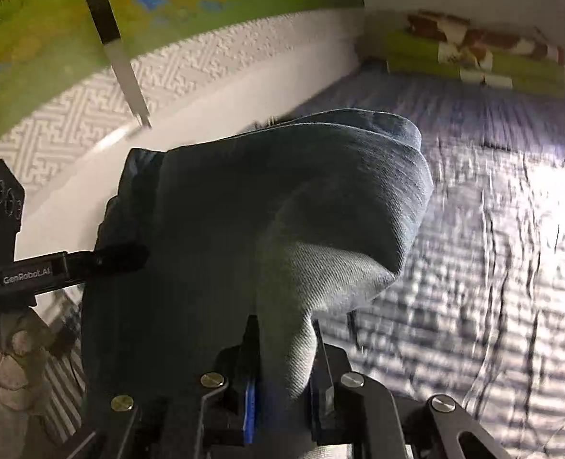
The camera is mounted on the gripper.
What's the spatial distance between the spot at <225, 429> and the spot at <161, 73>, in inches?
Around 26.8 inches

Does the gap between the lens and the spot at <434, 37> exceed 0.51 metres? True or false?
True

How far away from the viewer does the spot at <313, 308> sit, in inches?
Around 3.6 inches

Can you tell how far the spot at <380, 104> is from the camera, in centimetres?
Around 88.0 centimetres

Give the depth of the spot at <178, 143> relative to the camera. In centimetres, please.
Around 68.5 centimetres

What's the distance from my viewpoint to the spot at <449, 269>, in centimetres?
Around 35.1 centimetres

